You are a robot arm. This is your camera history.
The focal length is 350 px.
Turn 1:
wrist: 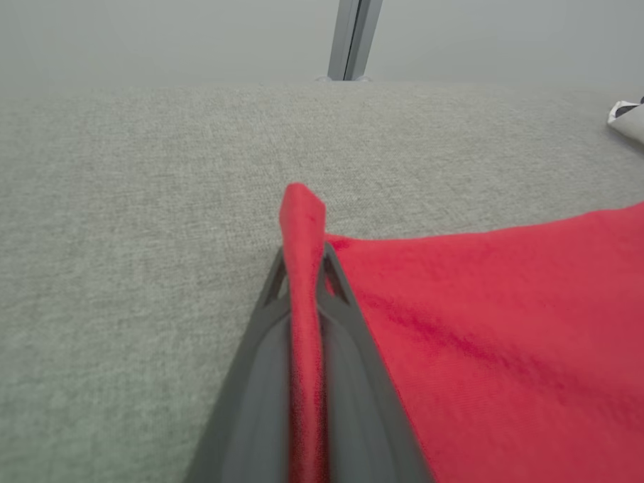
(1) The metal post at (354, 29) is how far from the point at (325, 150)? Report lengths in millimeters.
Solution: 420 mm
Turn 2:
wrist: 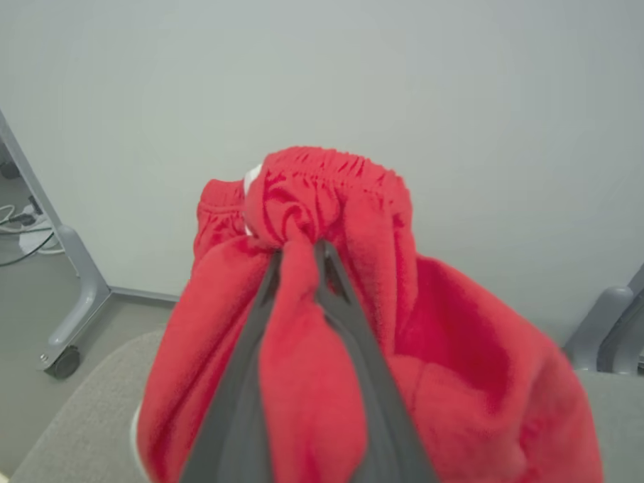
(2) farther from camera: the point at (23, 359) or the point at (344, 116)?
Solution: the point at (23, 359)
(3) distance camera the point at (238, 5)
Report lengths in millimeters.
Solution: 369 mm
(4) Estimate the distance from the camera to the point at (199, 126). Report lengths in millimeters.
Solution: 475 mm
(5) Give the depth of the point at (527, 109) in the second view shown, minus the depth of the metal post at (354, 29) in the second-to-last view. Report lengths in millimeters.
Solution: -103 mm
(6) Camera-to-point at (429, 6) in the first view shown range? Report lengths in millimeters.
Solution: 488 mm
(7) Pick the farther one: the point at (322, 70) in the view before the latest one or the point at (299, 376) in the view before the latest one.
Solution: the point at (322, 70) in the view before the latest one
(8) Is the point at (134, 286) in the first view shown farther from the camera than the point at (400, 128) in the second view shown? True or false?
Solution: false
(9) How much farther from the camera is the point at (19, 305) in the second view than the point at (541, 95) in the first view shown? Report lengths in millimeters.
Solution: 597 mm
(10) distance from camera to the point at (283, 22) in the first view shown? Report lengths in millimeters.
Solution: 450 mm
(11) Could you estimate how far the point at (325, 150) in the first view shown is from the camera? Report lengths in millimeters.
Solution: 164 mm
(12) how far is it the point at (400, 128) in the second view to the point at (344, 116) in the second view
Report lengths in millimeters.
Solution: 72 mm
